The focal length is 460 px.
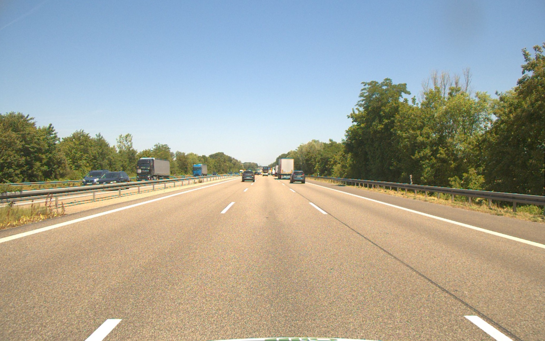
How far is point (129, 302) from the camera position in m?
5.32

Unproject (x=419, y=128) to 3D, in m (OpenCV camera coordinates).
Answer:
(12.56, -3.26, 40.49)

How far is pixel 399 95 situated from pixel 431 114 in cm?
1049

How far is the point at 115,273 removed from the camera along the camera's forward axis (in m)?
6.73

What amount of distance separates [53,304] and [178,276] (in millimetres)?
1803

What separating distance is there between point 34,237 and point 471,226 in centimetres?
1140

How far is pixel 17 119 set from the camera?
56.3m

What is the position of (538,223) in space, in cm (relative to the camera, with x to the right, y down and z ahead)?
(812, 166, 1423)

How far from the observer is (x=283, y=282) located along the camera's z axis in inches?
248

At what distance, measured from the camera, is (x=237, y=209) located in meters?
18.0

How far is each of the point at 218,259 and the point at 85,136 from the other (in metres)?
78.1

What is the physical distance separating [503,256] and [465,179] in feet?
102

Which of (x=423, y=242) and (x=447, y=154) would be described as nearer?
(x=423, y=242)

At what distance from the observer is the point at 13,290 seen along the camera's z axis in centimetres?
580

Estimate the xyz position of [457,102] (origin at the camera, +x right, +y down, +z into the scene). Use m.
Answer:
(14.63, -5.06, 37.12)

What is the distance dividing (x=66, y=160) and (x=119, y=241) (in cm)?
6332

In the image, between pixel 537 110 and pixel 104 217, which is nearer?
pixel 104 217

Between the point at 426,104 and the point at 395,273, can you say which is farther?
the point at 426,104

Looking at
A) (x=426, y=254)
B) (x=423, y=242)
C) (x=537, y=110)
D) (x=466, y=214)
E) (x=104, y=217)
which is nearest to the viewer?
(x=426, y=254)

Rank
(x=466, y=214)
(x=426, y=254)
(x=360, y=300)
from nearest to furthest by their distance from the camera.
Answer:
(x=360, y=300)
(x=426, y=254)
(x=466, y=214)

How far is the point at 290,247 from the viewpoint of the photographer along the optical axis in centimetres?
931

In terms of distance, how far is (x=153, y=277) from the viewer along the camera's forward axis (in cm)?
659

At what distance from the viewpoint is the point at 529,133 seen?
2244 cm
